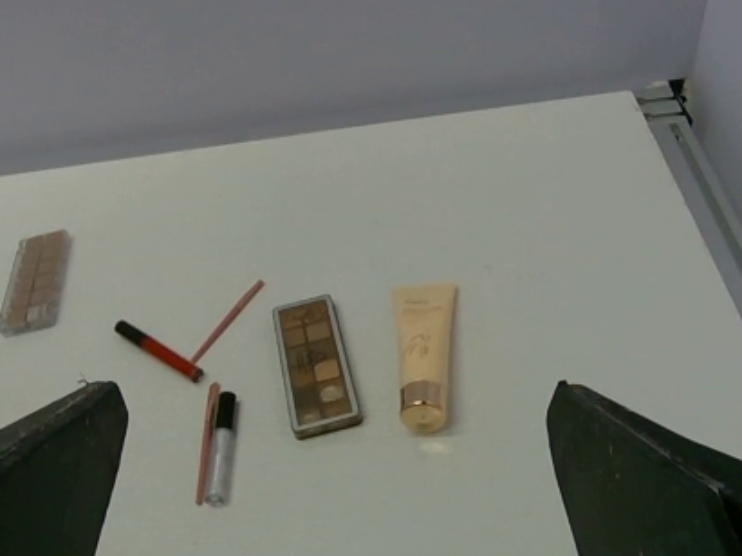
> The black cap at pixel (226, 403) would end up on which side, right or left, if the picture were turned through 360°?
left
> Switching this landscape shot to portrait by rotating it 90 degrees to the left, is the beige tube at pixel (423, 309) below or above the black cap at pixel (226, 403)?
above
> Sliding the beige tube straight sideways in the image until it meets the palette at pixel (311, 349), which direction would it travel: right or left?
left
